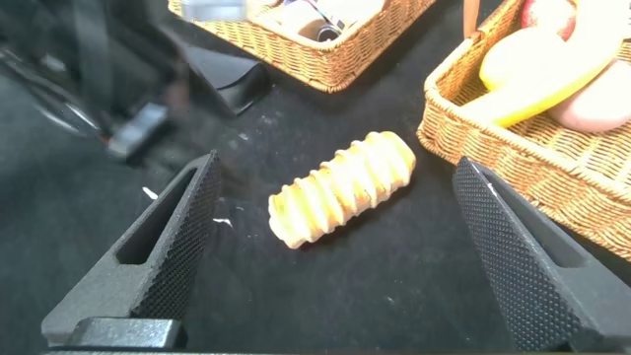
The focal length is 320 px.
Which side edge, left or right, could the banana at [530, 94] reach with the shorter sideways trip?
A) right
B) left
A
If the banana were dragged vertically to the bottom of the photo, would the bottom-left quarter contain it?
A) yes
B) no
B
